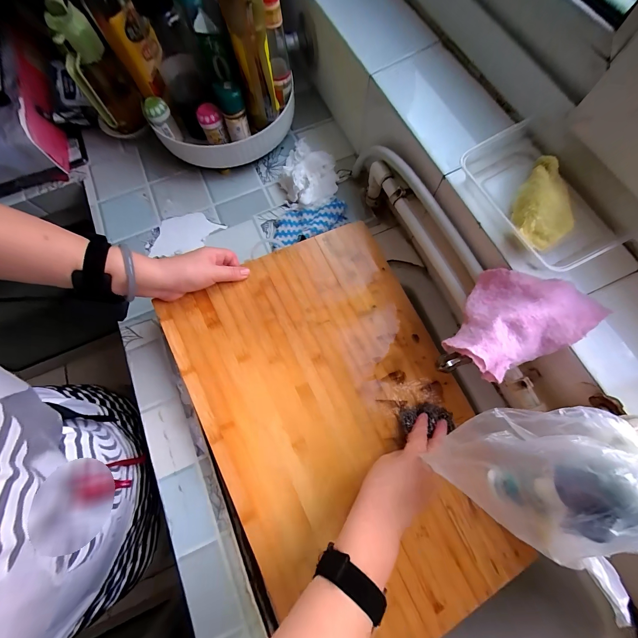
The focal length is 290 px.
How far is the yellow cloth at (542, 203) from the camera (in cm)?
31.7
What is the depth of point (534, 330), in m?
0.282
